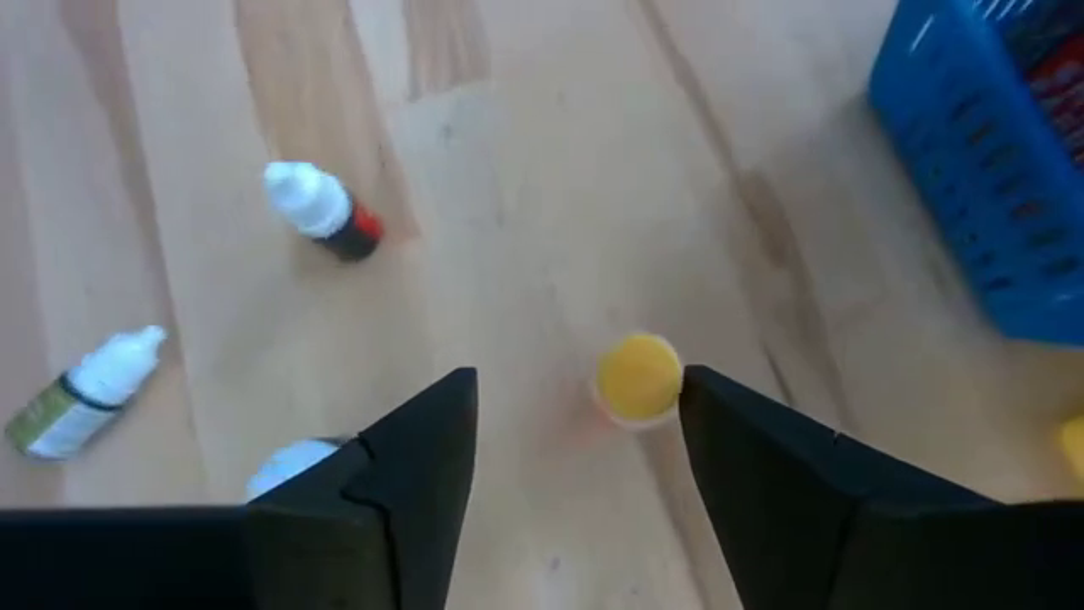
After a horizontal flip of the picture, which one should I tell a viewer is the rightmost, the small white bottle at <77, 405> or the small white-capped bottle at <310, 197>?
the small white bottle
The arm nudges the small white-capped bottle at <310, 197> directly toward the small white bottle at <77, 405>. In which image direction does the small white-capped bottle at <310, 197> move, left or right?
left
